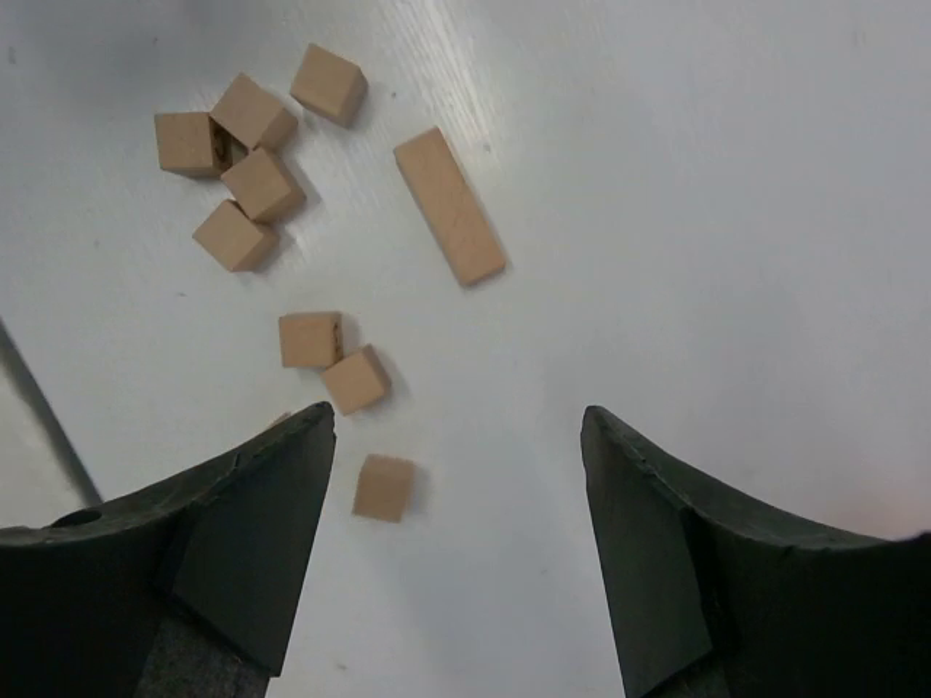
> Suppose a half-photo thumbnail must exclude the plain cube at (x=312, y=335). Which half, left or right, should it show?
Right
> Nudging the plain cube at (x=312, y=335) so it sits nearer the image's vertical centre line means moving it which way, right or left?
Right
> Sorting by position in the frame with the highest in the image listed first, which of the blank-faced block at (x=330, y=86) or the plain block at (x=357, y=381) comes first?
The blank-faced block
